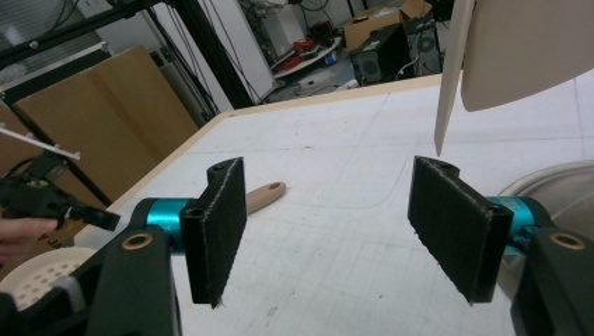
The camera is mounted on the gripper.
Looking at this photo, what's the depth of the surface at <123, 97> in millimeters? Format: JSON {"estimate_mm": 1835}
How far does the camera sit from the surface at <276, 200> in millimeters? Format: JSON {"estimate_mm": 346}
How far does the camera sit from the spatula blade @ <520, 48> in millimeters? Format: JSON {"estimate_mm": 161}
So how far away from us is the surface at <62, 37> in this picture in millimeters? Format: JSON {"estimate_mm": 1036}
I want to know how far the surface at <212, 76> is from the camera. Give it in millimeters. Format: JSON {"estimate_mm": 1539}
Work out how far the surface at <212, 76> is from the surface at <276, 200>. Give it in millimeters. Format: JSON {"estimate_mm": 1357}
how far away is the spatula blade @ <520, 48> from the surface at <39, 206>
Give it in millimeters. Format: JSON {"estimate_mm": 485}
